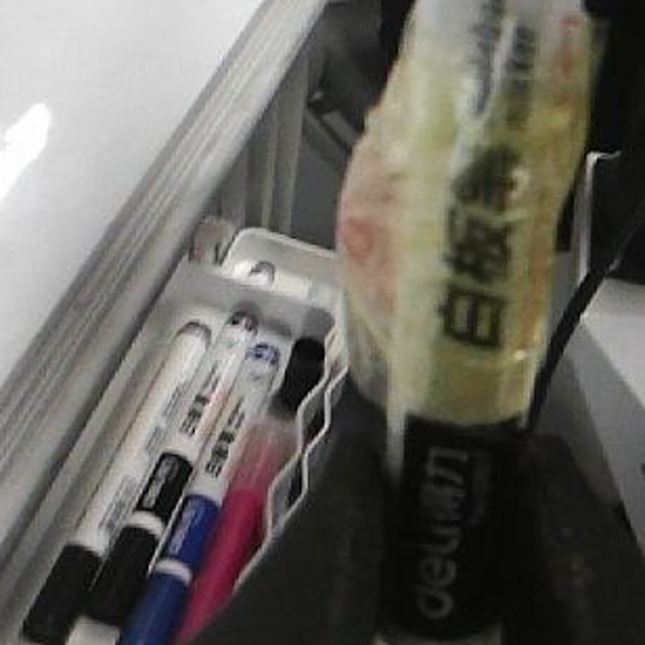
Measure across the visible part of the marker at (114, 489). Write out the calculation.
Real size ≈ 14.6 cm
Edges: (39, 641), (198, 323)
Apparent size = √((198 − 39)² + (641 − 323)²) = 356 px
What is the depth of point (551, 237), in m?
0.11
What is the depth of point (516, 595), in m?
0.10
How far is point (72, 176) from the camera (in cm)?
26.3
